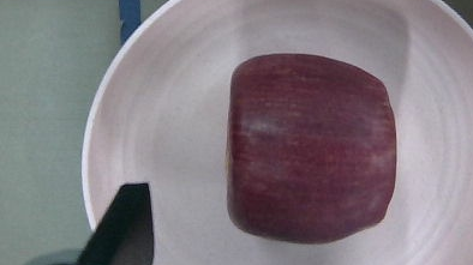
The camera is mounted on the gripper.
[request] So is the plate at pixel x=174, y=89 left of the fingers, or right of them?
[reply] Left.
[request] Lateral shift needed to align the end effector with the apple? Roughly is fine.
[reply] Left by 1 mm.
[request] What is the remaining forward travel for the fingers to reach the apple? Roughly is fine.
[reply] Around 38 mm.
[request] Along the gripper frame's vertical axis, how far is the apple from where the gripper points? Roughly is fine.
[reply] Up by 3 mm.
